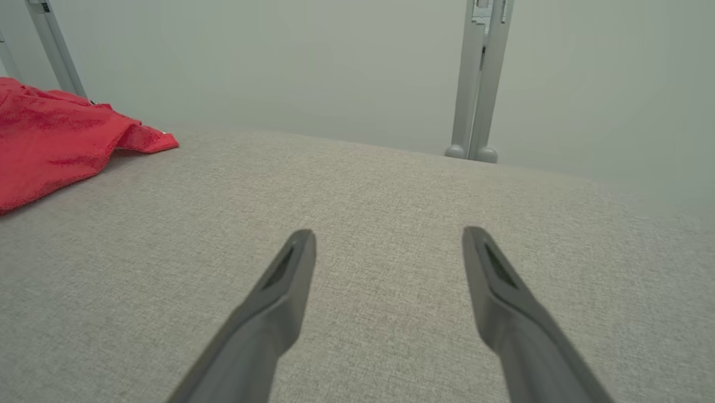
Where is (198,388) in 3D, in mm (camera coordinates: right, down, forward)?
(-27, 32, 64)

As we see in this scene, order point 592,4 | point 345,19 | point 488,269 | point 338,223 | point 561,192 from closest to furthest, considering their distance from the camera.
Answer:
point 488,269 < point 338,223 < point 561,192 < point 592,4 < point 345,19

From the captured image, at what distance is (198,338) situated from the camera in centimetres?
20.9

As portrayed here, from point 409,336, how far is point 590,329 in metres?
0.106

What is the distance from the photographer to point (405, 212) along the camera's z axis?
0.998ft

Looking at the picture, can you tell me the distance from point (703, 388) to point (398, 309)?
16.4cm

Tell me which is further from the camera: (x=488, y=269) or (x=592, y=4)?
(x=592, y=4)

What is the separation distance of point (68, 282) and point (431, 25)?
1.977 feet

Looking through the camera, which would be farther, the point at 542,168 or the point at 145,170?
the point at 542,168

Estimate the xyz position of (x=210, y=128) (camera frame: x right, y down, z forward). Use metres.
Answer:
(-0.189, -0.094, 0.490)

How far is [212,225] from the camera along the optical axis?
29.6 cm

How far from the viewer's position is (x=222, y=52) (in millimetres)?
769

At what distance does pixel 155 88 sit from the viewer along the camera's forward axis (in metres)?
0.858

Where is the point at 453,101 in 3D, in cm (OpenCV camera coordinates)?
(17.3, -17.9, 66.7)

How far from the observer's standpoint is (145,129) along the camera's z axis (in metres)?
0.410

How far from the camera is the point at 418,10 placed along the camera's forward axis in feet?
2.037

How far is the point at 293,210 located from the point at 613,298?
23.6cm

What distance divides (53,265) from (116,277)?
0.059m

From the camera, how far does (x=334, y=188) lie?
342mm

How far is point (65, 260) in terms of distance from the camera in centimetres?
27.4

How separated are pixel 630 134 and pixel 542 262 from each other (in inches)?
19.70

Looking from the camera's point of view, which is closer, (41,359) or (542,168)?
(41,359)

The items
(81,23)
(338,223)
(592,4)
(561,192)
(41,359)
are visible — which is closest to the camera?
(41,359)
